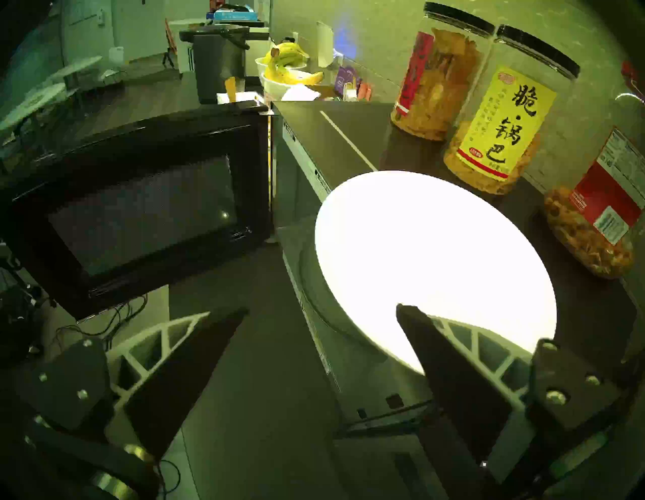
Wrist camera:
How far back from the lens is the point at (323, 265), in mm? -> 142 millimeters
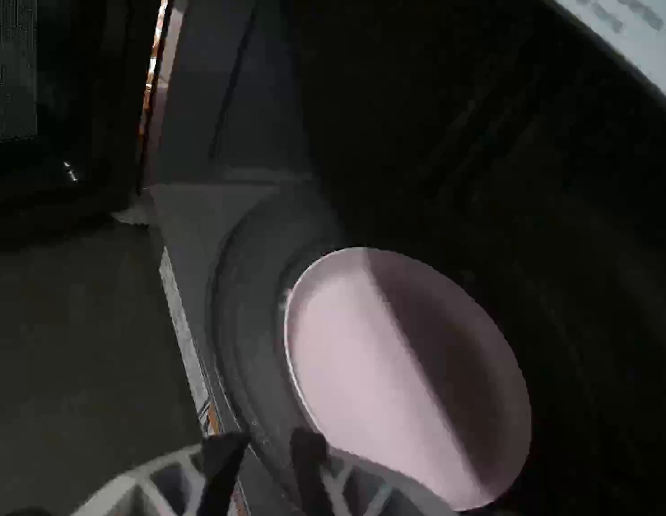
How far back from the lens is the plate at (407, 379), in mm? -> 280 millimeters
